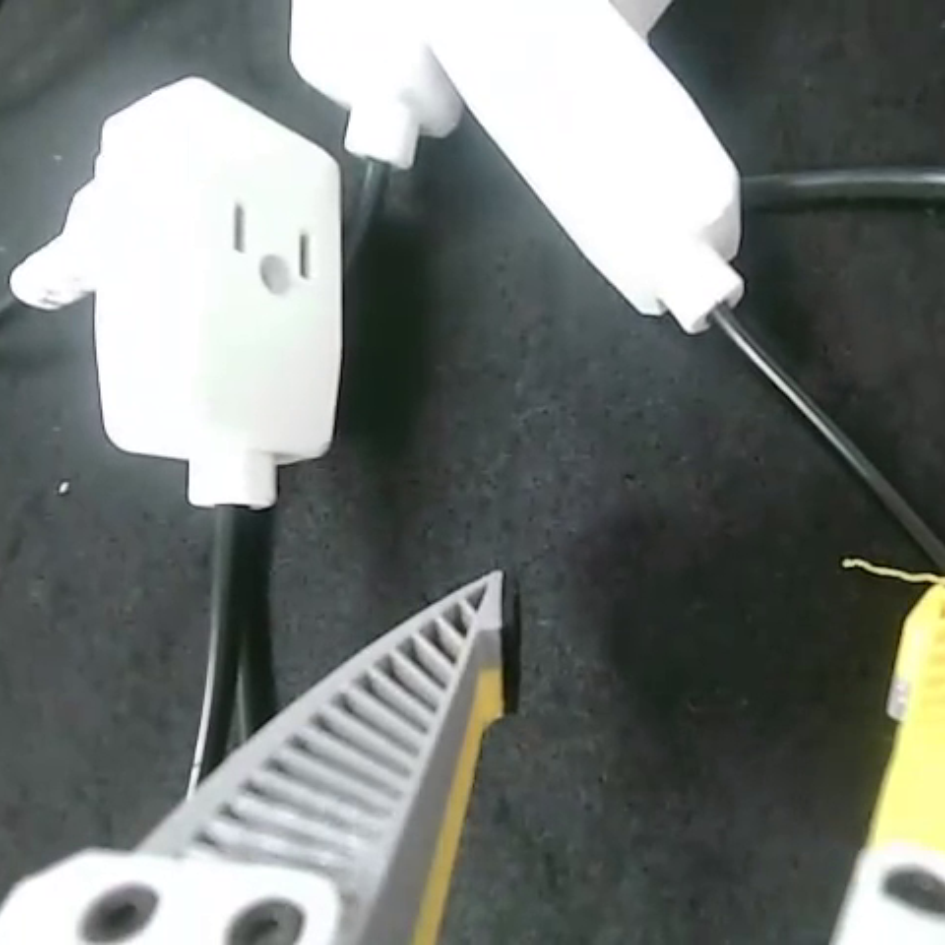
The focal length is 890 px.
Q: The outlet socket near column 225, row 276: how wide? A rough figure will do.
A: Close to 5cm.
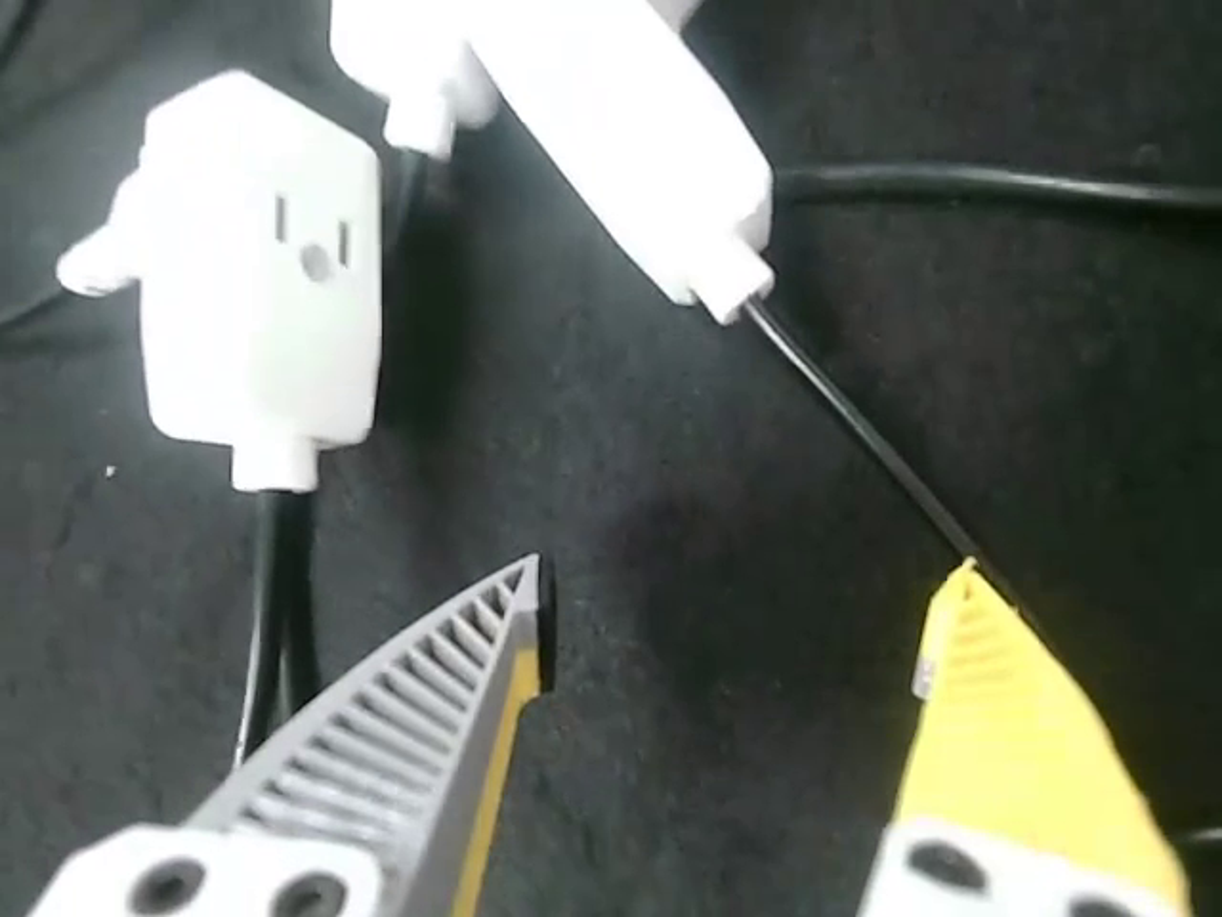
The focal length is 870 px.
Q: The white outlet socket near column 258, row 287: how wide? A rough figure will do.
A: Close to 5cm.
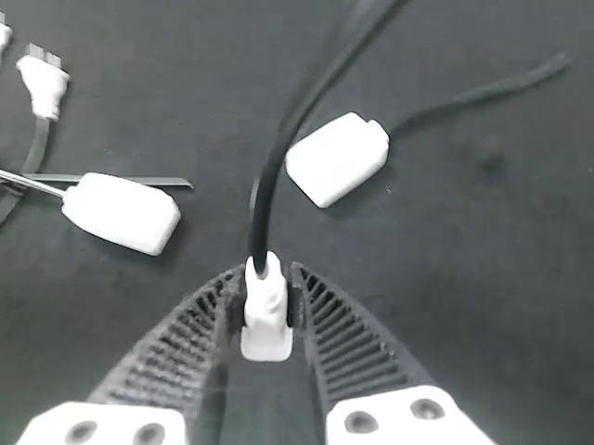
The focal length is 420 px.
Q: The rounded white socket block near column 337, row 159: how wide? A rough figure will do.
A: Close to 4cm.
